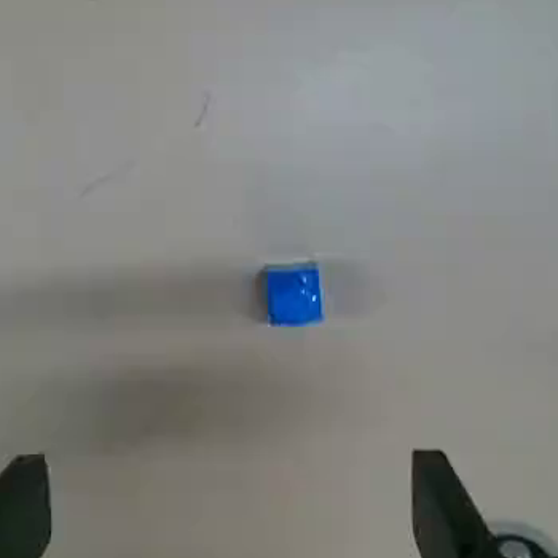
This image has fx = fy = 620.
- Estimate how far the end blue block sits to the left or right of the gripper tips. Give it in centimeters.
- Best guess: 2 cm to the right.
